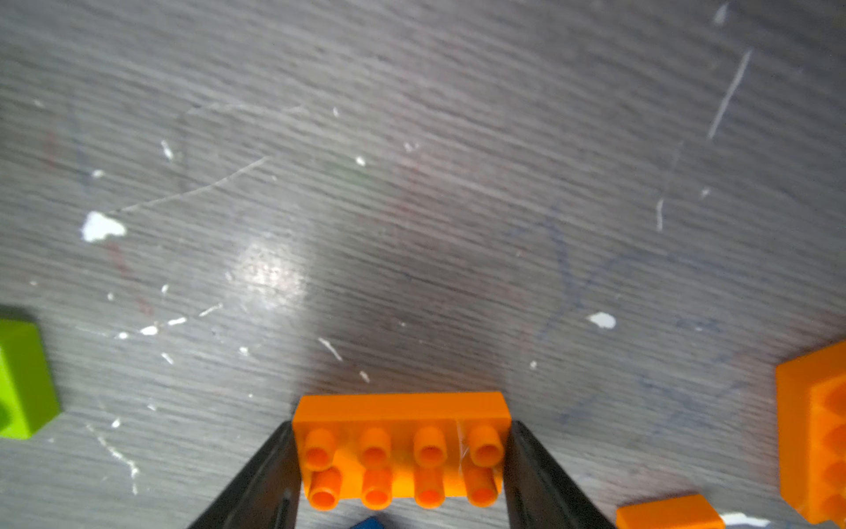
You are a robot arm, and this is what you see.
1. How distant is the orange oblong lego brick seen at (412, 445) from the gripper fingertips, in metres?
roughly 0.009m
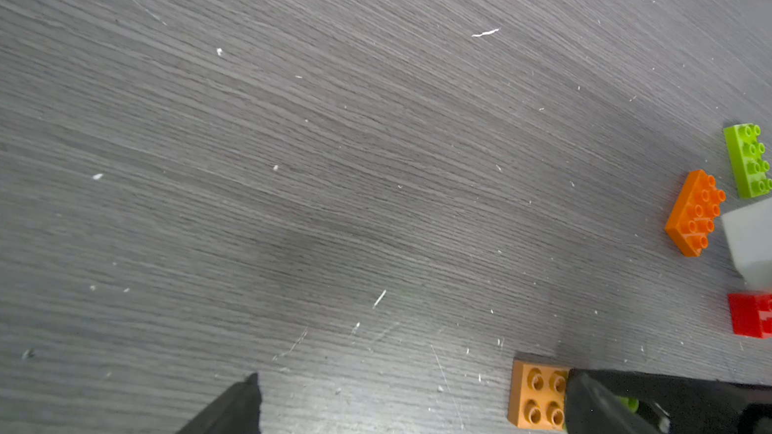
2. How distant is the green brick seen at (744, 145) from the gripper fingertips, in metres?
roughly 0.392m
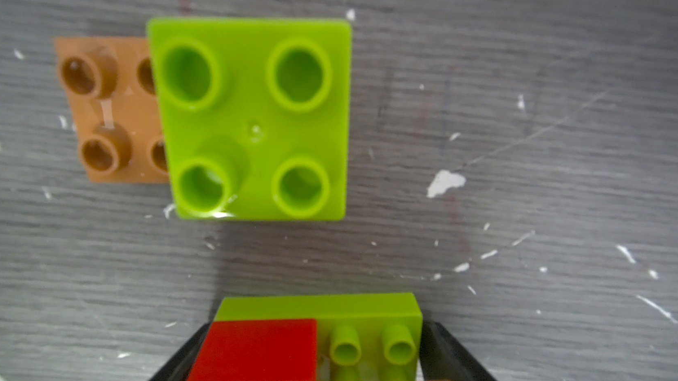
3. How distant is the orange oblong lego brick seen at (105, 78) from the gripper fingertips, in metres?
roughly 0.093m
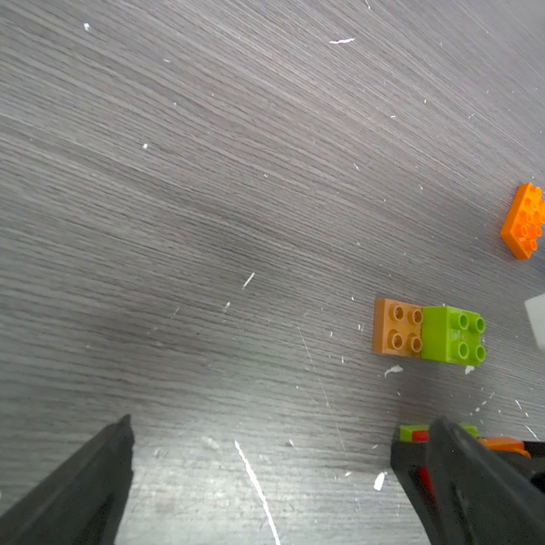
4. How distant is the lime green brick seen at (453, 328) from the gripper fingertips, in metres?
roughly 0.150m
